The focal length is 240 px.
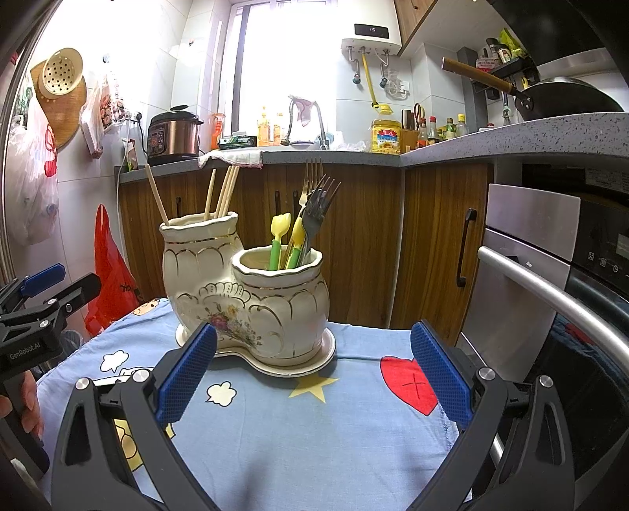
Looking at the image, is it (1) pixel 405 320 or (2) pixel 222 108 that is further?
(2) pixel 222 108

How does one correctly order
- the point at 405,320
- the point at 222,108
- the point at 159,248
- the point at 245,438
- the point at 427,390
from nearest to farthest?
the point at 245,438 → the point at 427,390 → the point at 405,320 → the point at 159,248 → the point at 222,108

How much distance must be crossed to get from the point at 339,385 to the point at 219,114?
1.64 metres

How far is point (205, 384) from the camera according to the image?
0.20 m

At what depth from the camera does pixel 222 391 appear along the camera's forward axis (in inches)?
7.76

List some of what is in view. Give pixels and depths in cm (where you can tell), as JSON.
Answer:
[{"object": "blue cartoon cloth", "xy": [315, 440], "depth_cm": 15.0}, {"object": "cream ceramic double holder", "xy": [252, 307], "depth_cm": 18.7}, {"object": "shorter pot", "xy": [283, 303], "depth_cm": 18.5}, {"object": "steel handle", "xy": [550, 299]}]

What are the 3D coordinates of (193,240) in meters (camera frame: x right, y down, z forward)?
(-0.102, -0.015, 0.192)

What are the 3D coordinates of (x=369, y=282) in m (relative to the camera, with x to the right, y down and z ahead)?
(0.219, 0.092, 0.898)

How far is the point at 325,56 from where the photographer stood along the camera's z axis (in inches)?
44.16

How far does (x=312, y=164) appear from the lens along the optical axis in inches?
29.93

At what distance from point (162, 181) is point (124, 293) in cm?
47.4

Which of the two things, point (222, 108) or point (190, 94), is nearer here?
point (190, 94)

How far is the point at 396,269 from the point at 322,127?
0.78 metres

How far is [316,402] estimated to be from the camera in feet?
0.62

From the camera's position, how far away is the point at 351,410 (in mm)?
180

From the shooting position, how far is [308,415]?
17.6 cm

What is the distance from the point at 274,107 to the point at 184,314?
4.747ft

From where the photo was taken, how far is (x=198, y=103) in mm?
1080
